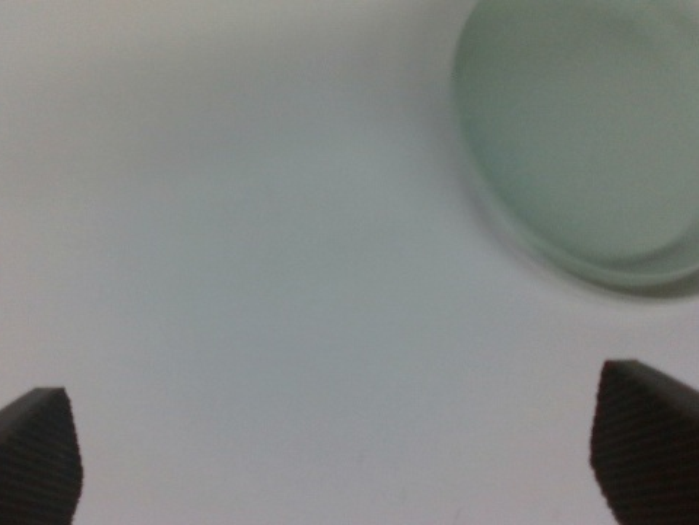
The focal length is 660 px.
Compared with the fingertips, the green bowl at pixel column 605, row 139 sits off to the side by 178 mm right.
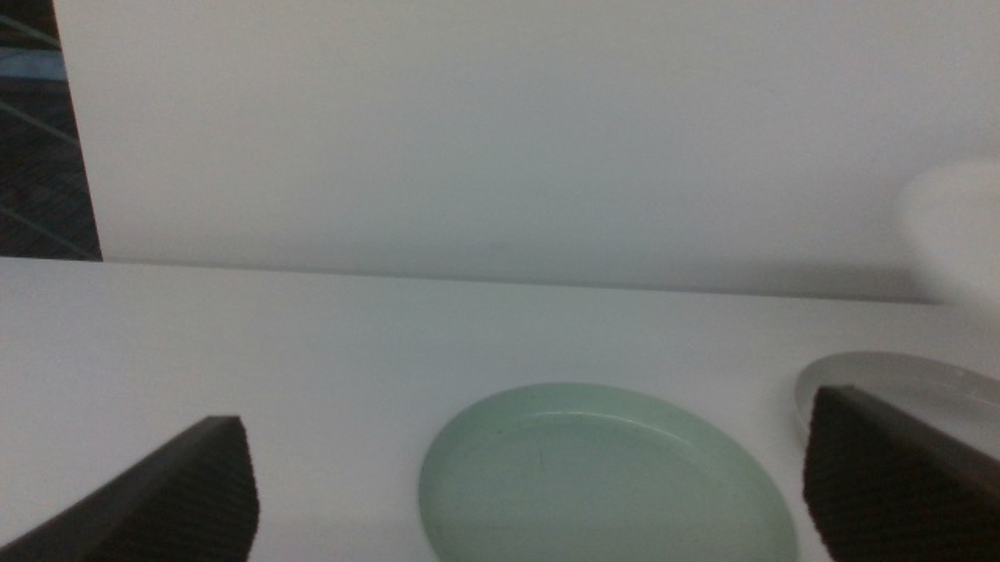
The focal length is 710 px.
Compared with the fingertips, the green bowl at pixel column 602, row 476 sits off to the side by 51 mm right.
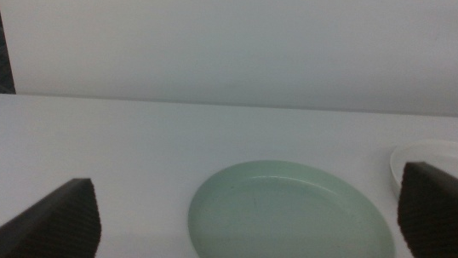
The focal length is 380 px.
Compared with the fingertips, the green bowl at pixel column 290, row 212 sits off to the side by 53 mm right.
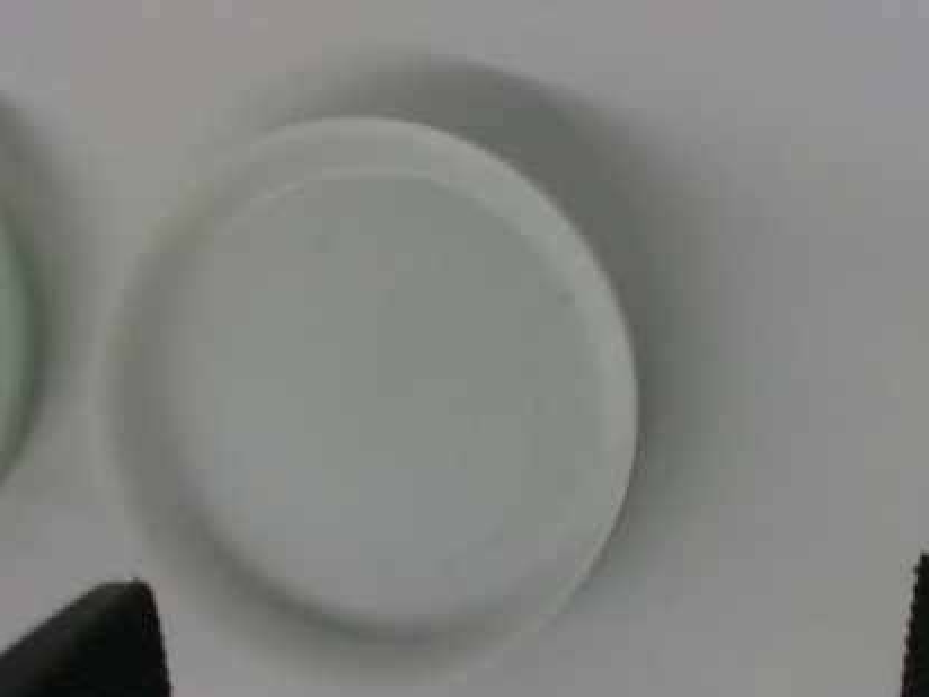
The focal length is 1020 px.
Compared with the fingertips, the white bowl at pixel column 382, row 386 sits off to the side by 46 mm left.
